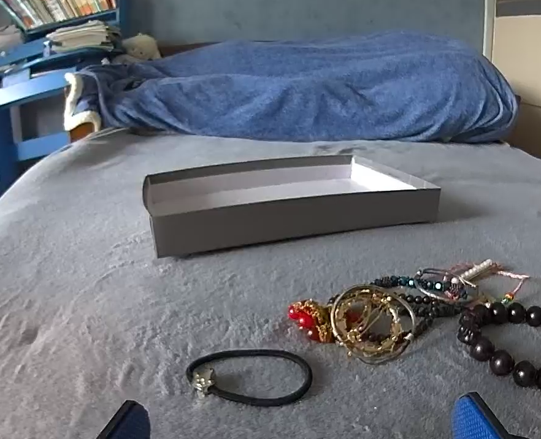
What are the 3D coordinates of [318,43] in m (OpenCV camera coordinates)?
(0.160, -0.670, 1.305)

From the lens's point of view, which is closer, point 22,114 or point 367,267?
point 367,267

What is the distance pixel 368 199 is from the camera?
1.123 feet

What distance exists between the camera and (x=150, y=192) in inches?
17.95

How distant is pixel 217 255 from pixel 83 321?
0.123m

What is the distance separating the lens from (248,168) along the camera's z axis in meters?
0.494

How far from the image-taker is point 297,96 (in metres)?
1.048

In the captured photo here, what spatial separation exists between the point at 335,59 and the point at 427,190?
976 millimetres

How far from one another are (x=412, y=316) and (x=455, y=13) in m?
2.200

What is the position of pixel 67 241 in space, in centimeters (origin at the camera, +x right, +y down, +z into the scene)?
(-20.9, 1.4, 34.8)

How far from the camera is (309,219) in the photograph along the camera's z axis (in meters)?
0.331

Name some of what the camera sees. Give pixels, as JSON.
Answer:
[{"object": "black hair tie", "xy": [249, 376]}]

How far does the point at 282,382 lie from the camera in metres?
0.171

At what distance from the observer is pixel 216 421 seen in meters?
0.147

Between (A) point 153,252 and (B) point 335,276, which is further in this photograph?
(A) point 153,252

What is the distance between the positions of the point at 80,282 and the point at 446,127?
3.378 feet

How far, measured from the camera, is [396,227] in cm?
36.4

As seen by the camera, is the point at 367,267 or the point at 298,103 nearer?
the point at 367,267
